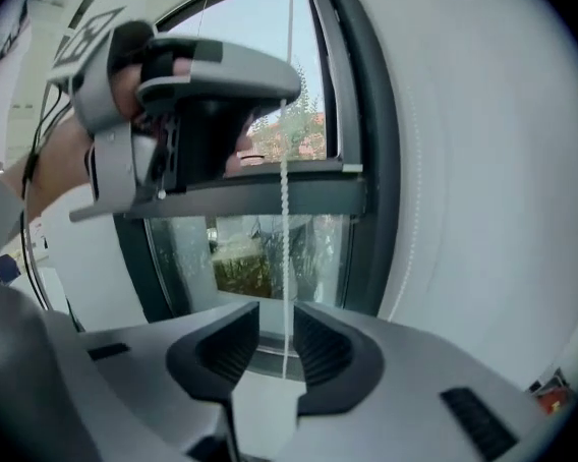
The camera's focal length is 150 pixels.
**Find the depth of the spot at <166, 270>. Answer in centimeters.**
54.5 centimeters

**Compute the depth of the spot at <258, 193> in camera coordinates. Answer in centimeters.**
28.1 centimeters

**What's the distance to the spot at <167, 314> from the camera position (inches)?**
20.8 inches

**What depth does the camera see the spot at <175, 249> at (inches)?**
22.5 inches

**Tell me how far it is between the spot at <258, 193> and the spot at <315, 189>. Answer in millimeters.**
106 millimeters

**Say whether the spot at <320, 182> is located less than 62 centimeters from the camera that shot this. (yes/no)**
yes

